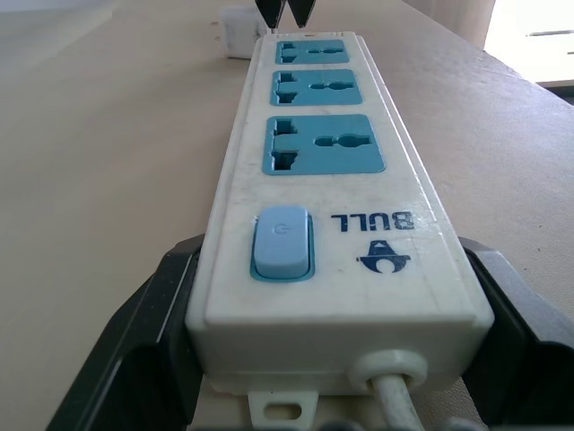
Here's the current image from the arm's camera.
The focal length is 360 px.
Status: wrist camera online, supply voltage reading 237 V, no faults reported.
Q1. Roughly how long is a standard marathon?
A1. A standard marathon is about 42.2 kilometres long.

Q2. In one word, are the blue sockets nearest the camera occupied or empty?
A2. Empty

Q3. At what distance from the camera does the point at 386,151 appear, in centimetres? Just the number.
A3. 10.1

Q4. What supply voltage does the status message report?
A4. 237 V

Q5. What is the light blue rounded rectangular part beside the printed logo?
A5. A power switch

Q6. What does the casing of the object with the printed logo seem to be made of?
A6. White plastic

